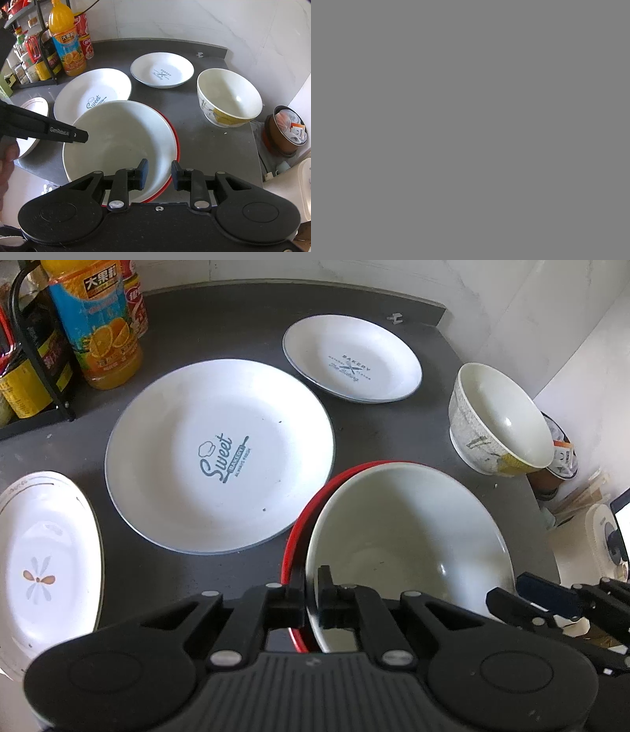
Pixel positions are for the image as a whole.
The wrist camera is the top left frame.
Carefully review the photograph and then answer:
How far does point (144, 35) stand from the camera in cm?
45.8

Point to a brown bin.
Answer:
(285, 130)

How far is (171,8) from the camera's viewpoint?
36.3 cm

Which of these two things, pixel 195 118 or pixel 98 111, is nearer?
pixel 98 111

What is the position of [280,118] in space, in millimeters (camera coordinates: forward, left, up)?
(500, -565, 43)

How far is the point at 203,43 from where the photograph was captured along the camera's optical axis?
45.7cm

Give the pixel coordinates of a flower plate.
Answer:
(37, 108)

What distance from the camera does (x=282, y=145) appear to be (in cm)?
46.1

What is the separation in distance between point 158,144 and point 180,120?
0.142 metres

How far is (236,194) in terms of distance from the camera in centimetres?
5.9

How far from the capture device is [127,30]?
440mm

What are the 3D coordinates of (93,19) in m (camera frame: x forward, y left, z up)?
(0.389, 0.250, 0.411)

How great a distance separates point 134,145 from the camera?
0.211 meters

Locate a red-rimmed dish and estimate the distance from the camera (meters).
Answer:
(174, 135), 0.173 meters

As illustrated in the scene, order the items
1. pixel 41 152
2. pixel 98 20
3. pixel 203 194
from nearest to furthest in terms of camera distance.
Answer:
1. pixel 203 194
2. pixel 41 152
3. pixel 98 20

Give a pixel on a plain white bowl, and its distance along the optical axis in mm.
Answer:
(120, 139), 212 mm

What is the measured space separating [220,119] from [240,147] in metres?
0.088

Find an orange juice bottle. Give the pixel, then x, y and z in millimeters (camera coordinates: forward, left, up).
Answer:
(66, 44), at (310, 279, 248)

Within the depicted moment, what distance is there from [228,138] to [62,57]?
0.526 m

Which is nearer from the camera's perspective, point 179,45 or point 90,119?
point 90,119

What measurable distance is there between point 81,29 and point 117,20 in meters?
0.139

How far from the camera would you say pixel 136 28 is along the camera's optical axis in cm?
43.6

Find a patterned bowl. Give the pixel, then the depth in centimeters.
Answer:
(229, 97), 33.5 centimeters
